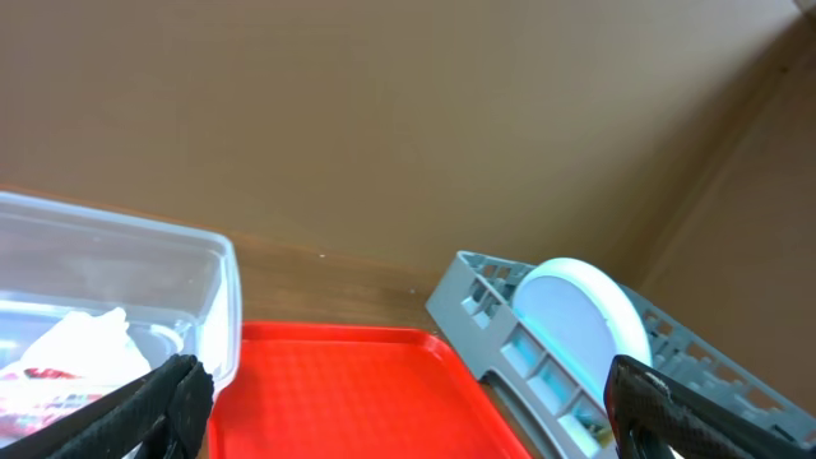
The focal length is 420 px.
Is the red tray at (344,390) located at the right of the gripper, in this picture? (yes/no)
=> No
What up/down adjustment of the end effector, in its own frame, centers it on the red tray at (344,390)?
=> Down 25.3 cm
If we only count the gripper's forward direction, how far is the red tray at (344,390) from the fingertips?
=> 22.9 cm
